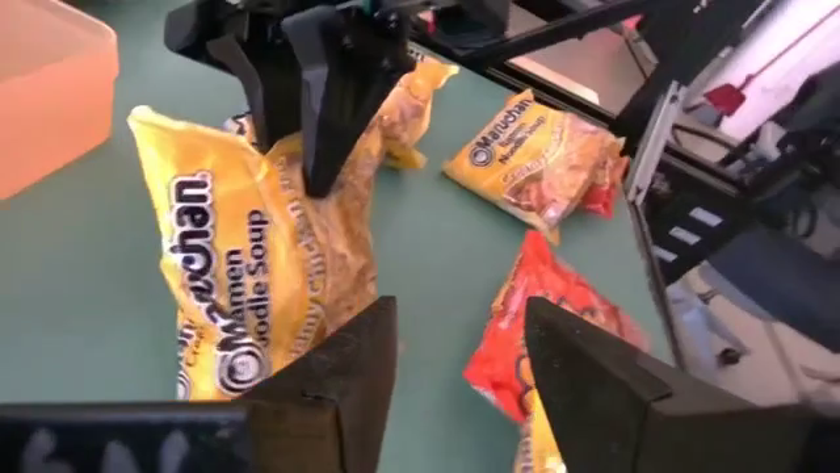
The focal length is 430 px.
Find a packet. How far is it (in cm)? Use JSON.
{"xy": [269, 267], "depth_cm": 17.3}
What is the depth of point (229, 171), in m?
0.162
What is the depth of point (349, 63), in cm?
18.5
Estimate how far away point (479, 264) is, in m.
0.320
